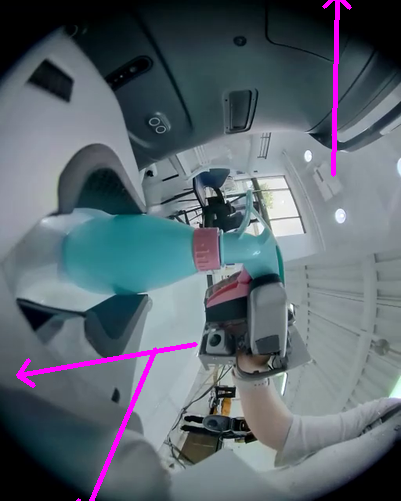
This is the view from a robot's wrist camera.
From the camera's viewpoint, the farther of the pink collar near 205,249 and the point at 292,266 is the point at 292,266.
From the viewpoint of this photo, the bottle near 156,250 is 9 centimetres away.
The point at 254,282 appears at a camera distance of 8 centimetres.
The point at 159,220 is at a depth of 10 centimetres.
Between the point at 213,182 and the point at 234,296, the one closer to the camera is the point at 234,296.
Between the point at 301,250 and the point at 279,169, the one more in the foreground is the point at 301,250.
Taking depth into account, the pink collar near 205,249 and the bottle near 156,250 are 4 centimetres apart.
